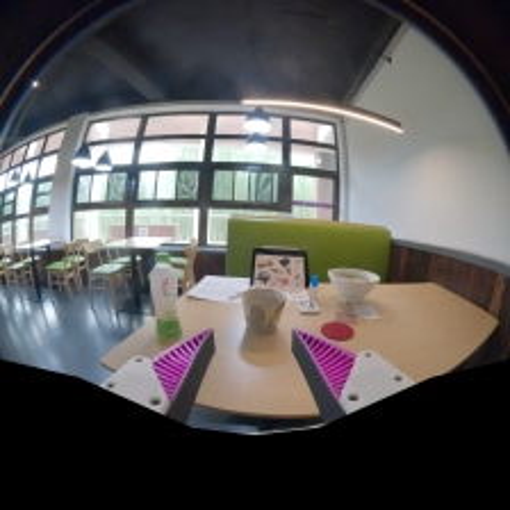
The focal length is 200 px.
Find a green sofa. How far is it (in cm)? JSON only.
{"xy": [319, 242], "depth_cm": 140.6}
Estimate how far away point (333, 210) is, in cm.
354.3
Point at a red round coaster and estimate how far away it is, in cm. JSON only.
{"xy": [338, 331], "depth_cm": 44.0}
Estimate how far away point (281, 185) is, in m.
3.330
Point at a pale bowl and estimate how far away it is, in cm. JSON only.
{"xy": [354, 285], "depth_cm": 57.9}
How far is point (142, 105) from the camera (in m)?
2.378
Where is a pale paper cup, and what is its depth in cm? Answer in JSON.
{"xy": [265, 310], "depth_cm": 42.8}
